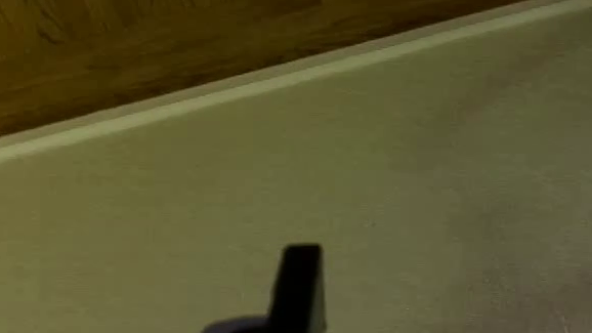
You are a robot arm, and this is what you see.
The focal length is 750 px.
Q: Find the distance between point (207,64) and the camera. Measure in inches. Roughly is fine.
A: 58 inches
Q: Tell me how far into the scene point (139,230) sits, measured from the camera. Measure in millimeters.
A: 889 millimeters
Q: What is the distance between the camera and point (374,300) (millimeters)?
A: 580 millimeters
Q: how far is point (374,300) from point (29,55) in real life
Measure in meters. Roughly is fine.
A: 1.11 meters
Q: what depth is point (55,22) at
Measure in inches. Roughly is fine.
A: 58 inches
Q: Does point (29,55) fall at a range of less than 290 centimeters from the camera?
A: yes
